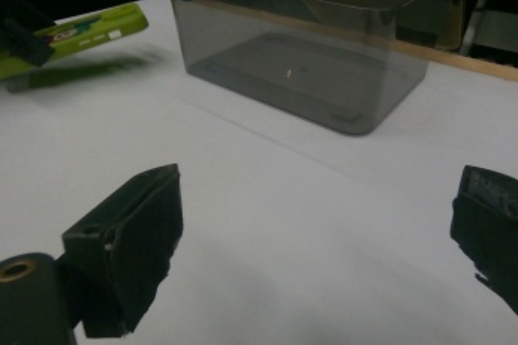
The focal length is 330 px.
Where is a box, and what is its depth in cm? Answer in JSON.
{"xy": [294, 45], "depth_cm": 25.1}
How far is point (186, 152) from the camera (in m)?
0.25
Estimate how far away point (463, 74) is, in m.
0.36
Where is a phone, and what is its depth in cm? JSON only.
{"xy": [105, 26], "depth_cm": 32.1}
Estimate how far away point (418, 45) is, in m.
0.28
